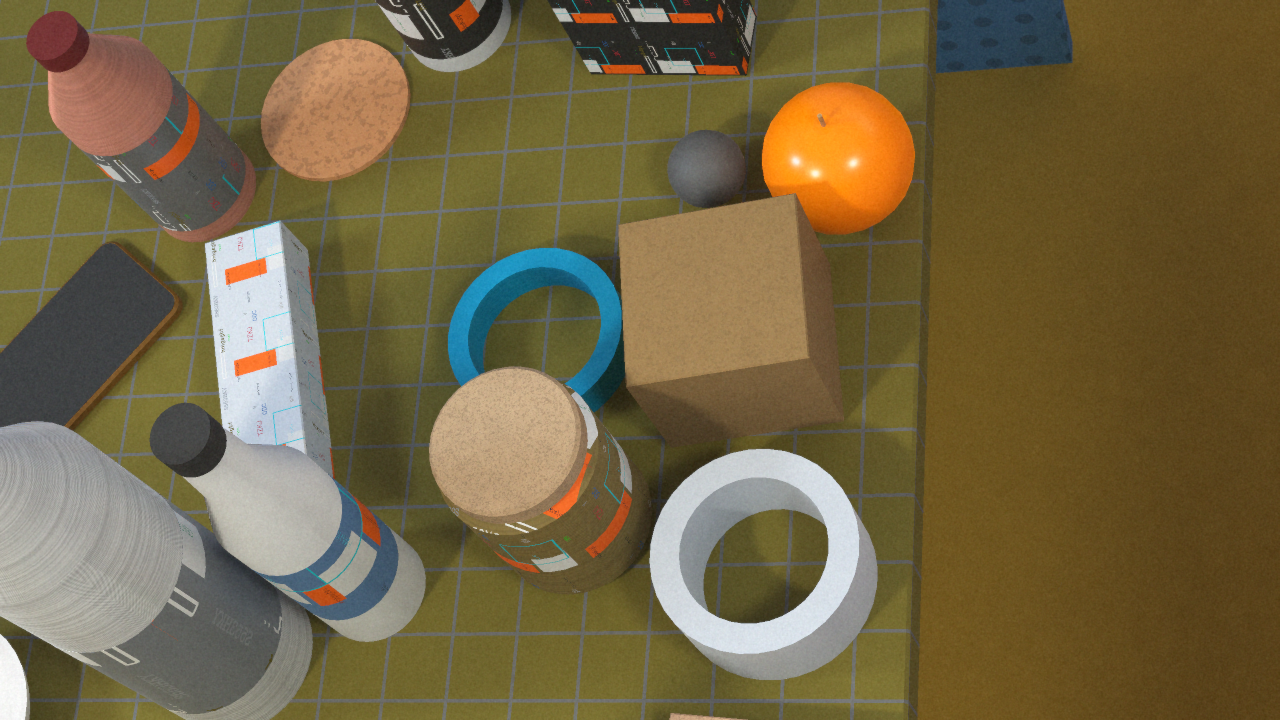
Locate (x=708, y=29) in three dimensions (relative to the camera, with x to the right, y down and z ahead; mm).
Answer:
(37, -181, 1261)

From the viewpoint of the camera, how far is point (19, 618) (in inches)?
41.28

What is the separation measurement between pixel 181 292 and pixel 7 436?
1.123 feet

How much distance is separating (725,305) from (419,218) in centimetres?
25.0

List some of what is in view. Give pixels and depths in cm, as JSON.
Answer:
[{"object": "bottle", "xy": [295, 526], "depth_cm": 110.1}, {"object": "jar", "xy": [540, 480], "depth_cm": 110.2}]

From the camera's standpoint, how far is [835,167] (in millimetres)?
1185

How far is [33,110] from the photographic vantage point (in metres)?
1.440

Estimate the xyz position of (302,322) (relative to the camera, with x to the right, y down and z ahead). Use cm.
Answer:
(-18.9, -2.1, 129.4)

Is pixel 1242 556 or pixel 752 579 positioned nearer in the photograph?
pixel 752 579

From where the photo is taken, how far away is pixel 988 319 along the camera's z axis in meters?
1.884

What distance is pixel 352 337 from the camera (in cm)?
130.9

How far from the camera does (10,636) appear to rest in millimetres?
1294

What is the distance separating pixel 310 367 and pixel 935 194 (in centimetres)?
79.9

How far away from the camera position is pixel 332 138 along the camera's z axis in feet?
4.469

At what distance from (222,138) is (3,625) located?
0.303 m

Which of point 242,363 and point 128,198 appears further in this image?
point 128,198

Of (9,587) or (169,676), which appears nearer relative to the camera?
(9,587)

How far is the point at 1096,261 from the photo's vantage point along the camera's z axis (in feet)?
6.159
